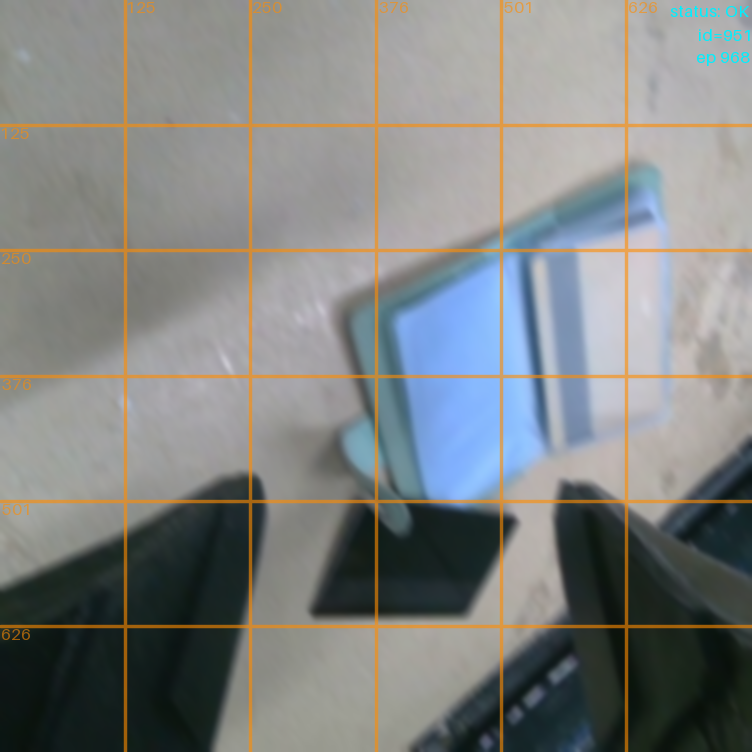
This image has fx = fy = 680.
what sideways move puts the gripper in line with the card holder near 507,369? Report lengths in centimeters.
Right by 3.2 cm.
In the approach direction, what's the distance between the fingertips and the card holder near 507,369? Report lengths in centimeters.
10.0 cm.
